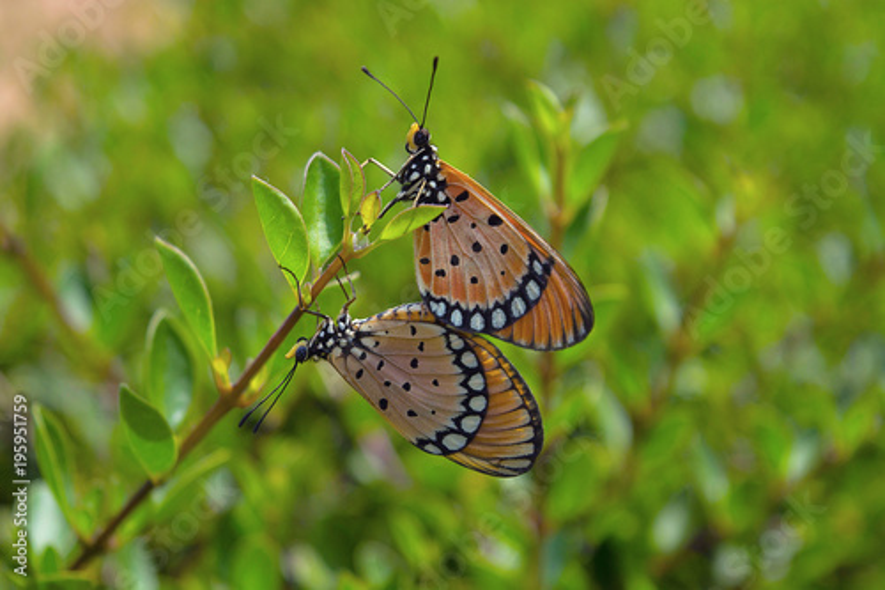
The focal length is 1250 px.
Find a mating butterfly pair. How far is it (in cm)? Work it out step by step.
Location: (450, 321)
Opposite edges: (436, 62), (457, 459)
Size in pixels = √((457 − 436)² + (459 − 62)²) = 398 px
Real size ≈ 5.5 cm
Depth = focal length × real size ÷ size in pixels = 1250 × 5.5 ÷ 398 = 17.3 cm
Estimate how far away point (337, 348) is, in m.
0.17
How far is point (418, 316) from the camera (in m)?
0.17
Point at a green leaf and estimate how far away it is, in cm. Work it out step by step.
Location: (55, 461)
Opposite edges: (38, 404), (75, 528)
Size in pixels = √((75 − 38)² + (528 − 404)²) = 129 px
Real size ≈ 1.9 cm
Depth = focal length × real size ÷ size in pixels = 1250 × 1.9 ÷ 129 = 18.4 cm
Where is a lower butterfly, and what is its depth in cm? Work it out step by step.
Location: (432, 385)
Opposite edges: (319, 325), (542, 442)
Size in pixels = √((542 − 319)² + (442 − 325)²) = 252 px
Real size ≈ 3.5 cm
Depth = focal length × real size ÷ size in pixels = 1250 × 3.5 ÷ 252 = 17.4 cm
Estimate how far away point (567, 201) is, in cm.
20.3
